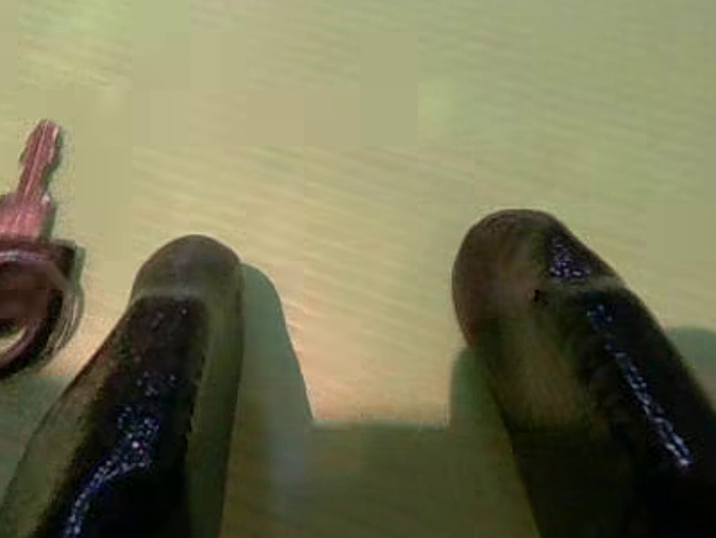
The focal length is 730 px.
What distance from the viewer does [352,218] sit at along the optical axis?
0.400 feet

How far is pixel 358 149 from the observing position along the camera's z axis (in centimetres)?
12.8

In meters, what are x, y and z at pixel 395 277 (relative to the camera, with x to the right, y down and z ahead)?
(0.006, 0.001, 0.117)

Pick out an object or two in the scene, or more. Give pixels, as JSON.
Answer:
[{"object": "ring", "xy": [0, 297]}]

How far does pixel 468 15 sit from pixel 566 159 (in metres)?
0.034

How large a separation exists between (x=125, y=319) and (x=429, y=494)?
49 millimetres

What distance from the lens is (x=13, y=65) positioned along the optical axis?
0.434ft

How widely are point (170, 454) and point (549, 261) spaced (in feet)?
0.162

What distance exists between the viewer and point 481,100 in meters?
0.129

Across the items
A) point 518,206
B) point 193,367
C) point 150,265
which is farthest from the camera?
point 518,206

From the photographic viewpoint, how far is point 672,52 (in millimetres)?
131

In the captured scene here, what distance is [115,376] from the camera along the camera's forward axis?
6.8 centimetres

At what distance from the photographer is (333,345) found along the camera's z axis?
11.2 cm

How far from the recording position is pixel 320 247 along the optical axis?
0.120 meters

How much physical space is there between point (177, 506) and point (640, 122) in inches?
3.86

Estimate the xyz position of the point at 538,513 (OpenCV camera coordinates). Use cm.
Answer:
(2.0, 2.8, 8.6)

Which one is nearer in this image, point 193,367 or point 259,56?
point 193,367

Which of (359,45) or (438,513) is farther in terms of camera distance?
(359,45)
